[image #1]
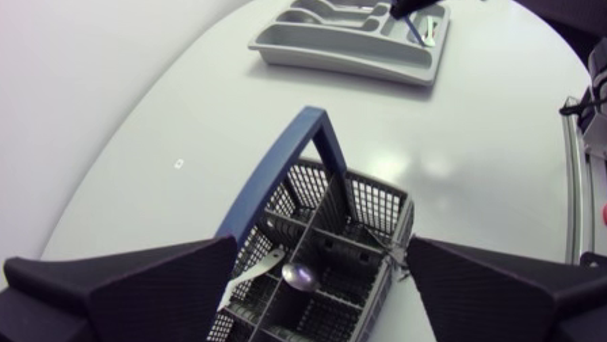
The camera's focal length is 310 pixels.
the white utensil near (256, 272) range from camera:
29 cm.
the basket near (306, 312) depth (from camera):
32 cm.
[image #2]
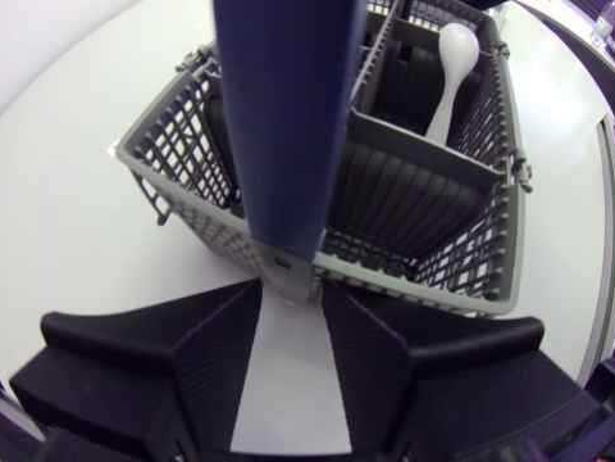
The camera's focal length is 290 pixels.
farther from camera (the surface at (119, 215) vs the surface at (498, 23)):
The surface at (498, 23).
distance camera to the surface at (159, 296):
18 cm.
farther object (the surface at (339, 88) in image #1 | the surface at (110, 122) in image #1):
The surface at (110, 122) in image #1.
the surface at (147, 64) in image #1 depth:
67 cm.
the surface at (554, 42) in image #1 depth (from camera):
48 cm.
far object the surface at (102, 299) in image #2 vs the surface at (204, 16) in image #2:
The surface at (204, 16) in image #2.
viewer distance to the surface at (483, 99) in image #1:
44 cm.
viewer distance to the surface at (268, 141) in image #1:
49 cm.
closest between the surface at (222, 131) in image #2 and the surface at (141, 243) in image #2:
The surface at (222, 131) in image #2.
